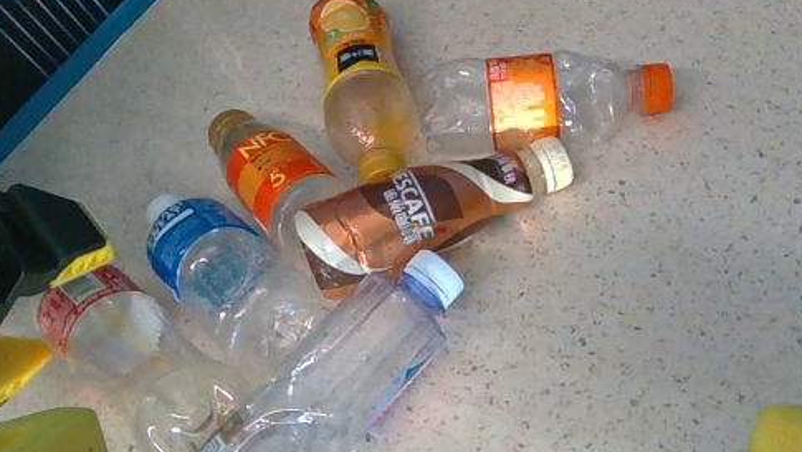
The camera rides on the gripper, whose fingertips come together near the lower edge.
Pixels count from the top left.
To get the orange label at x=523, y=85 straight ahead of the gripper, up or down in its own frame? down
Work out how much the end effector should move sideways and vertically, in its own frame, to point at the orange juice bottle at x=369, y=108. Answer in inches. 1.3 left, 2.5 down
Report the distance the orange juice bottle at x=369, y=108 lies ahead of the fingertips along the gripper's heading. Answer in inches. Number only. 13.3
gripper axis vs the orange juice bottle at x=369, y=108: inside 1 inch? No
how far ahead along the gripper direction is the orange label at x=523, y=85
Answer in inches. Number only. 12.3
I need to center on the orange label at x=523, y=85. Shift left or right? right
